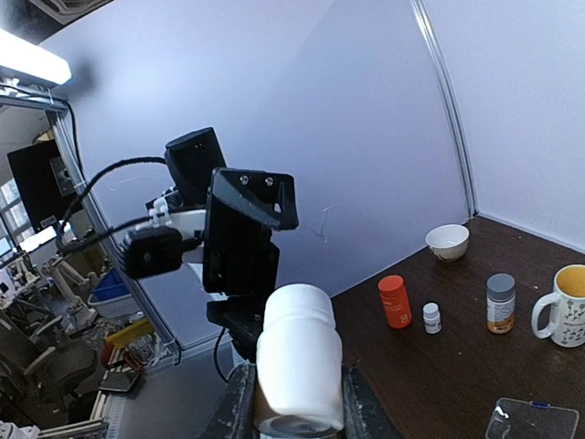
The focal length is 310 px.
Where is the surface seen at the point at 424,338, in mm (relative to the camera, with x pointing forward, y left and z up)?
(546, -252, -240)

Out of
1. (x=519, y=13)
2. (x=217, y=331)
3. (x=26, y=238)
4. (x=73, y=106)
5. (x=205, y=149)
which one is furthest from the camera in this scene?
(x=26, y=238)

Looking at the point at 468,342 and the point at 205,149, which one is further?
the point at 468,342

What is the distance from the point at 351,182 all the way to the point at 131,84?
0.61 metres

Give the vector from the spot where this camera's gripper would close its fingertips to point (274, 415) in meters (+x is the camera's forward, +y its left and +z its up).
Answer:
(-0.023, 0.007, 0.003)

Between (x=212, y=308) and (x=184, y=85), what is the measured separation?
577 millimetres

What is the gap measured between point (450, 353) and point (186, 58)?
0.83 meters

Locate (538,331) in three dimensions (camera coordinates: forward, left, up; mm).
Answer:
(386, -405, -192)

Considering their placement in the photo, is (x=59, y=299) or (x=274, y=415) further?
(x=59, y=299)

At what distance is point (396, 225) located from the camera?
86.9 cm

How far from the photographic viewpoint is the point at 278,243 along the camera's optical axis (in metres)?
0.79

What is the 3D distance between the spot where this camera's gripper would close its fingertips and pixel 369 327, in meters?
0.60

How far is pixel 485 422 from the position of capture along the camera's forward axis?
1.091 feet

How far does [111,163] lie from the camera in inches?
25.20

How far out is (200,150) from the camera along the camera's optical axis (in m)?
0.30

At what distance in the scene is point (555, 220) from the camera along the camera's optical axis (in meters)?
0.61

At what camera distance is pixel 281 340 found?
0.289 ft

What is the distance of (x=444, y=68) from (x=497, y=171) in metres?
0.34

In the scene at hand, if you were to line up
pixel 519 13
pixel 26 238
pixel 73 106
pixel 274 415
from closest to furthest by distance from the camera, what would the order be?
pixel 274 415, pixel 519 13, pixel 73 106, pixel 26 238

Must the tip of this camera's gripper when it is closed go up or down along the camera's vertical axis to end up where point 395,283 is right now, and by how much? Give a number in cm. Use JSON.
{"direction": "down", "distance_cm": 7.5}

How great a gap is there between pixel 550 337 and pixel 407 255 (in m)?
0.53

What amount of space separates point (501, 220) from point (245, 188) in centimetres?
88.1

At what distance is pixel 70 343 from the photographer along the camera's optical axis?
5.401ft

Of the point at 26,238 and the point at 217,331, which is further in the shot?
the point at 26,238

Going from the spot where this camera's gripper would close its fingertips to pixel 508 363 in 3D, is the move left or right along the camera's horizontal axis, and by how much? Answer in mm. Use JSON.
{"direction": "right", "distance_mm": 358}

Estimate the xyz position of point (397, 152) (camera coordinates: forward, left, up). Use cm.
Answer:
(82.1, -27.8, 18.0)

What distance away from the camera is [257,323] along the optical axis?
9.83 inches
